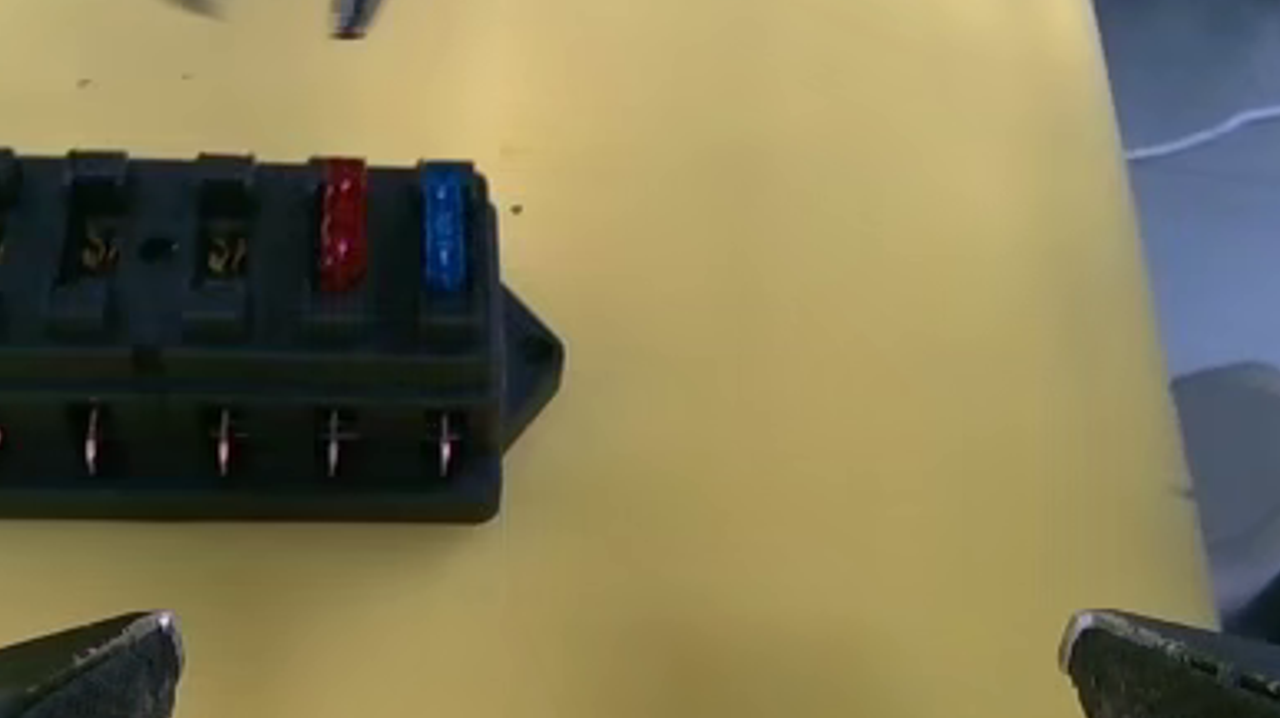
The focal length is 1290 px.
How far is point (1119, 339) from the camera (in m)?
0.21
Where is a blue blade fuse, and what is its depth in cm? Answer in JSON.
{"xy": [444, 183], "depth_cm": 17.2}
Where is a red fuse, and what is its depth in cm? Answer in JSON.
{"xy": [342, 243], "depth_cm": 16.6}
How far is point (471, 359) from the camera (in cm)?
16.3
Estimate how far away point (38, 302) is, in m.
0.16
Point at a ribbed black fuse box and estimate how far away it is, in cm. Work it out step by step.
Location: (84, 332)
Endpoints: (165, 514), (169, 160)
Span in pixels = √((169 − 165)² + (514 − 160)²) = 354 px
True span ≈ 4.8 cm
Depth = focal length × true span / span in pixels = 1290 × 4.8 / 354 = 17.5 cm
